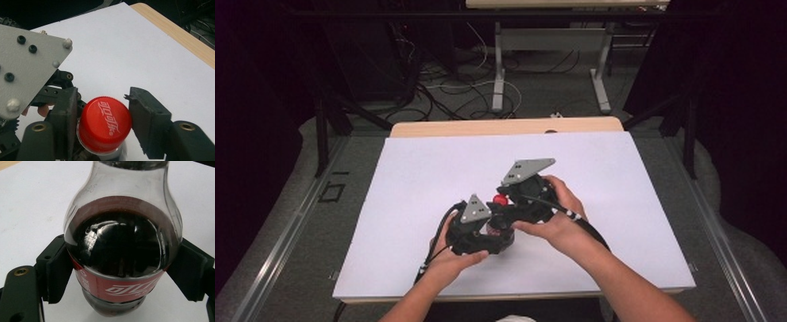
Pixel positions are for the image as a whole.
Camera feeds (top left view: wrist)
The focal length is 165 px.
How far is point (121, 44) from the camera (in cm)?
42.6
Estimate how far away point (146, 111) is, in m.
0.10
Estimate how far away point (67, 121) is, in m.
0.09
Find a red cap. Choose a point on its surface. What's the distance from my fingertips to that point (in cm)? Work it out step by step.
Where the fingertips would meet: pixel (102, 100), depth: about 11.2 cm
Red cap: pixel (103, 125), depth: about 10.4 cm
Forward = object depth - fingertip depth = 10.4 - 11.2 = -0.8 cm
Right of the fingertips: about 0.0 cm
Down from the fingertips: about 1.5 cm
Distance = sqrt(forward^2 + right^2 + down^2) = sqrt((-0.8)^2 + 0.0^2 + 1.5^2) = 1.7 cm
